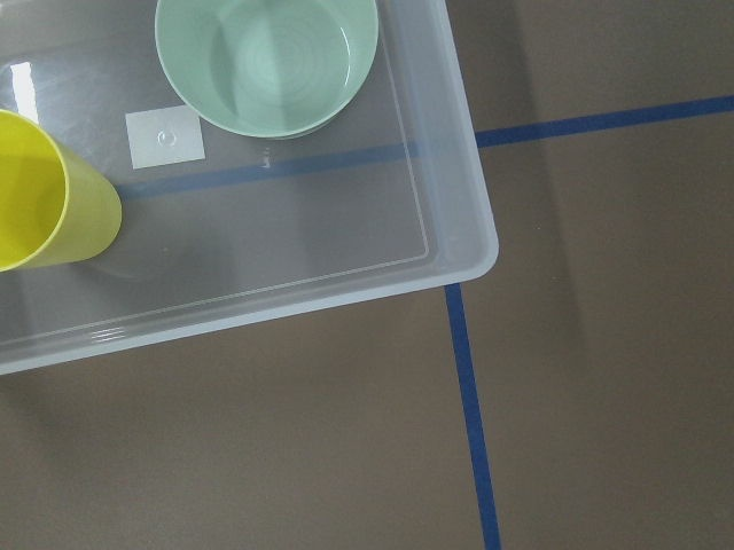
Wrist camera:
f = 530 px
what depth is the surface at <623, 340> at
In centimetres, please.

33.0 cm

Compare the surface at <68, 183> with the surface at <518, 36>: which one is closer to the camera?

The surface at <68, 183>

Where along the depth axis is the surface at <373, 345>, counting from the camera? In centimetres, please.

32.7 cm

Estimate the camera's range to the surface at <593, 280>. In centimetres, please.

33.0 cm

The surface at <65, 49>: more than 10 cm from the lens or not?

Yes

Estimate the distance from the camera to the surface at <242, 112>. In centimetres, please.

32.7 cm

